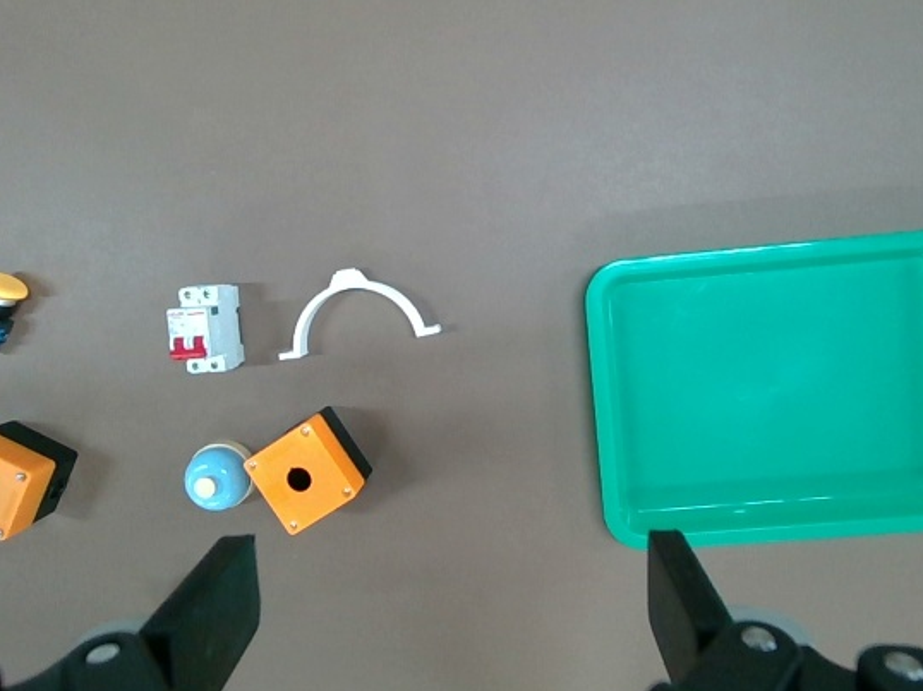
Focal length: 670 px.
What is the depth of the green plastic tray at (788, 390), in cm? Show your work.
True span ≈ 26.2 cm
Edge pixels: (778, 246), (802, 537)
Apparent span = √((802 − 778)² + (537 − 246)²) = 292 px
Depth = focal length × true span / apparent span = 670 × 26.2 / 292 = 60.1 cm
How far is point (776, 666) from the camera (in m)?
0.097
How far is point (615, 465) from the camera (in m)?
0.594
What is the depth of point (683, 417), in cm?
61.2
